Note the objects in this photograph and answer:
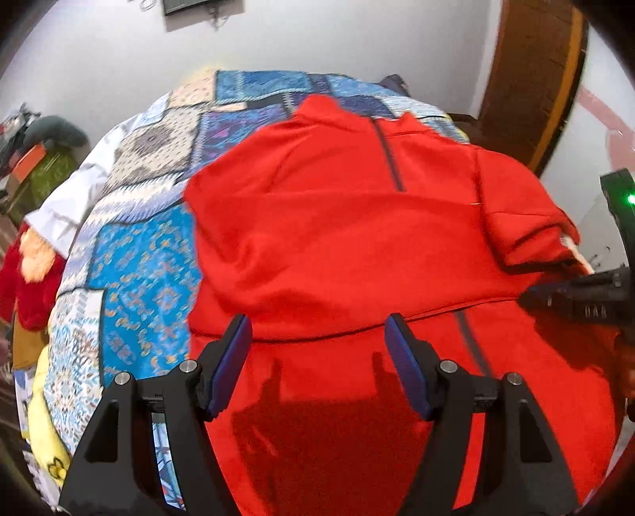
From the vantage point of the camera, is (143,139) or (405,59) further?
(405,59)

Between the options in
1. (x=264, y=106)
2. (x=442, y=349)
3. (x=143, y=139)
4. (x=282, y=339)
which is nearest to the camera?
(x=442, y=349)

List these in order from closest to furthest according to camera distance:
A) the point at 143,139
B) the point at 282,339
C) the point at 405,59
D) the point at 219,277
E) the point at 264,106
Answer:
1. the point at 282,339
2. the point at 219,277
3. the point at 143,139
4. the point at 264,106
5. the point at 405,59

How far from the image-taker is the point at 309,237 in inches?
10.27

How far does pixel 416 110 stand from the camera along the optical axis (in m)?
0.439

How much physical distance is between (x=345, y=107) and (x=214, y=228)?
1.151 feet

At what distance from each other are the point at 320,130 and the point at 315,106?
0.052 metres

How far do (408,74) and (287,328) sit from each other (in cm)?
186.7

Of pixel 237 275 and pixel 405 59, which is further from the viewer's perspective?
pixel 405 59

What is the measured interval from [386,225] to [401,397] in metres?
0.172

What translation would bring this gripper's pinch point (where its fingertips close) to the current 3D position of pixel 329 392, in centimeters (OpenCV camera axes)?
(0.8, 6.6, 2.9)

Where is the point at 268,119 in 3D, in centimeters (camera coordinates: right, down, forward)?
(-11.2, -30.5, 48.0)

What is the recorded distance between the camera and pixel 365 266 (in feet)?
0.748

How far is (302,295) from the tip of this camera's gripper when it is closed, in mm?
80

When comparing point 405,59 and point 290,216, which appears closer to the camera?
point 290,216

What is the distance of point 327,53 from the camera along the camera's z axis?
1081 millimetres

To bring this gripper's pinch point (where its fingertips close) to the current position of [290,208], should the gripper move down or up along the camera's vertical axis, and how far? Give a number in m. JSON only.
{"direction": "up", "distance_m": 0.089}

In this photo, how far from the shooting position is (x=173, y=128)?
430 millimetres

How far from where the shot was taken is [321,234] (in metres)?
0.261

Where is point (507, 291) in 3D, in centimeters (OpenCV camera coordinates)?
(18.6, 3.5, 18.6)

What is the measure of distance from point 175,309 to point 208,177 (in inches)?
7.09

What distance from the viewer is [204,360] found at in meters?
0.076

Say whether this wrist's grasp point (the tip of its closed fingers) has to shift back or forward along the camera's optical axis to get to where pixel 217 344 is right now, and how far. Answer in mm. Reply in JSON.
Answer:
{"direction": "back", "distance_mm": 45}

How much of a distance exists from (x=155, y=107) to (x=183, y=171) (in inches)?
13.50

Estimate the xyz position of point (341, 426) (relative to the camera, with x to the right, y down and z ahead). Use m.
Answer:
(0.016, 0.119, 0.140)

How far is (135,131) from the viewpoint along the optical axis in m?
0.412

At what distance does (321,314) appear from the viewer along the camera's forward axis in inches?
7.86
